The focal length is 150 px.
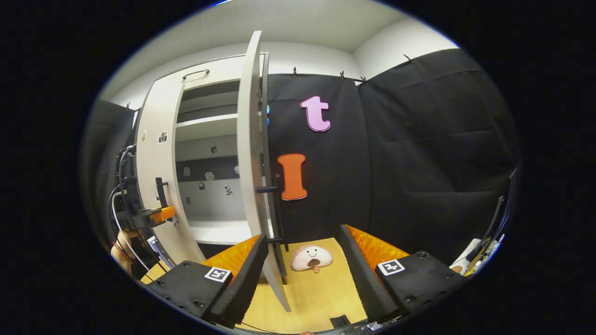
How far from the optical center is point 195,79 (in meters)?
0.126

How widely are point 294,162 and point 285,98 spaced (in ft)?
0.606

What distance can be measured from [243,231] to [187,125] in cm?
19.5

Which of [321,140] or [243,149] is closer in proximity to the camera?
[243,149]

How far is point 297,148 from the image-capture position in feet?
1.142

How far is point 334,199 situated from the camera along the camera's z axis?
37.1 cm

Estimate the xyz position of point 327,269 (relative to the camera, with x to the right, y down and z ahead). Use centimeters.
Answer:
(5.9, 23.5, 24.5)

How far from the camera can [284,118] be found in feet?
1.106

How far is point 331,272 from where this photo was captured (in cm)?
23.4

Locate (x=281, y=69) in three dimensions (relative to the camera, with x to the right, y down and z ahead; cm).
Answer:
(-5.4, -34.5, 34.6)

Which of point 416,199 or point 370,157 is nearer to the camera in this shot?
point 416,199

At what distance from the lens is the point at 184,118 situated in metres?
0.223

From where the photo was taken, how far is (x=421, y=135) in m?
0.232

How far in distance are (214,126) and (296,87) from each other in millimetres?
269

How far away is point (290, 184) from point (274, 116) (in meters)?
0.190

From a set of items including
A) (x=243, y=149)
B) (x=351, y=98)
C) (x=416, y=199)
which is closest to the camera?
(x=243, y=149)

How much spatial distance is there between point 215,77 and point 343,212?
42.5 cm

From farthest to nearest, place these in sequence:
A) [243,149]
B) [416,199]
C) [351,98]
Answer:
1. [351,98]
2. [416,199]
3. [243,149]

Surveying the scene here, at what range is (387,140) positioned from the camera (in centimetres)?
32.0

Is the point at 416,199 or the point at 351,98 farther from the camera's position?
the point at 351,98

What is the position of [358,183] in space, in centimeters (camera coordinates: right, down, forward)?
(16.1, 3.6, 37.6)

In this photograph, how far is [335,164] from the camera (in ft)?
1.198

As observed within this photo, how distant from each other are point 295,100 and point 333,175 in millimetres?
238
